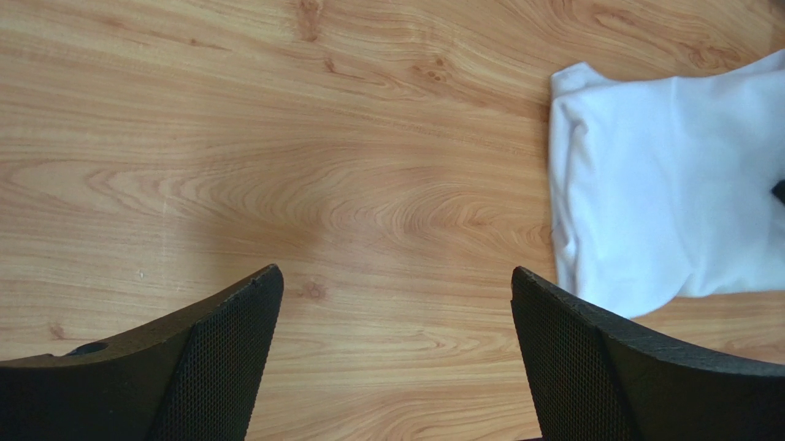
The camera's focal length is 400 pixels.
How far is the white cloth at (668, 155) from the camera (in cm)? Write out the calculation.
Actual size ≈ 20.4 cm
Edges: (664, 79), (678, 294)
Apparent size = √((678 - 664)² + (294 - 79)²) = 215 px
Depth = focal length · actual size / apparent size = 400 · 20.4 / 215 = 38.0 cm
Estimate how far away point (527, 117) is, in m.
0.308
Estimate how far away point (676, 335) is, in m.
0.393
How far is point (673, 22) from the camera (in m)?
0.366
